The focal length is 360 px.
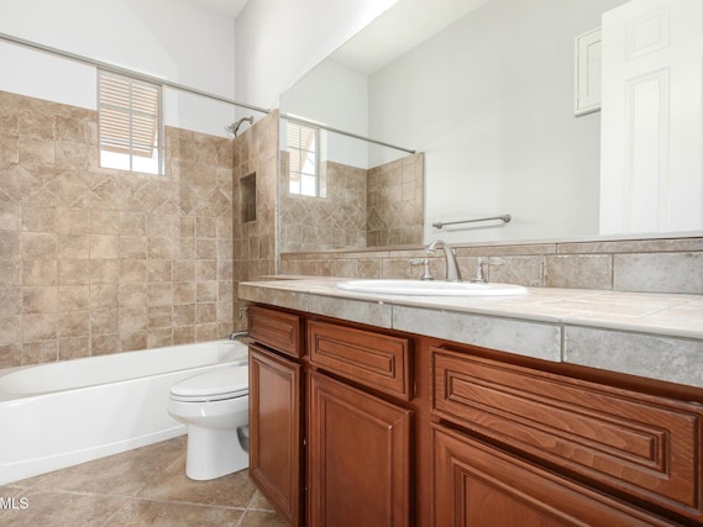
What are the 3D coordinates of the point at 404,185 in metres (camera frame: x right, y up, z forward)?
(0.25, 0.37, 1.71)

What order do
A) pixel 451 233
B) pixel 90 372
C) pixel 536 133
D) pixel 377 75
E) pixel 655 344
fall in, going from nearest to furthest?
pixel 655 344 < pixel 536 133 < pixel 451 233 < pixel 377 75 < pixel 90 372

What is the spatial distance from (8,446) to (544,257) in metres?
2.45

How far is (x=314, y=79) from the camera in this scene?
2185 millimetres

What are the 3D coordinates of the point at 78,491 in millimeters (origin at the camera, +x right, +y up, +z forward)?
(-1240, -1038, 1579)

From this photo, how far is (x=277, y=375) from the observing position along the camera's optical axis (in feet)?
4.12

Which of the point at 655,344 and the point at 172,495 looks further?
the point at 172,495

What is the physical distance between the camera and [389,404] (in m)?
0.85

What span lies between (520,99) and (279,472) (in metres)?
1.57

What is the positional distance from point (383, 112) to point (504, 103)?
635 millimetres

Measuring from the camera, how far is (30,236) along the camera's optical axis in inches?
87.1

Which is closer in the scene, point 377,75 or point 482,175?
point 482,175

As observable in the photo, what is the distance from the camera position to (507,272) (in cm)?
125

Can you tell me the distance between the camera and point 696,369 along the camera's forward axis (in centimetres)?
42

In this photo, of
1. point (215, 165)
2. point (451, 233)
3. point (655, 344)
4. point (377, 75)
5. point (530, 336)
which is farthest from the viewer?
point (215, 165)

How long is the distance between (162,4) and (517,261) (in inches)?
126

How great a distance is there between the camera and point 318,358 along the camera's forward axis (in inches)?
41.7

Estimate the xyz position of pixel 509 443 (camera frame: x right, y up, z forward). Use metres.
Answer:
(0.27, -0.30, 0.62)

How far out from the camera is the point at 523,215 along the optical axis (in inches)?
49.7

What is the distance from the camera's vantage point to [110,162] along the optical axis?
2.57 metres

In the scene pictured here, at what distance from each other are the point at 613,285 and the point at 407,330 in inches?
25.6

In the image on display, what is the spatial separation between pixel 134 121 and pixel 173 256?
1.07 m

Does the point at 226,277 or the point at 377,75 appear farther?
the point at 226,277
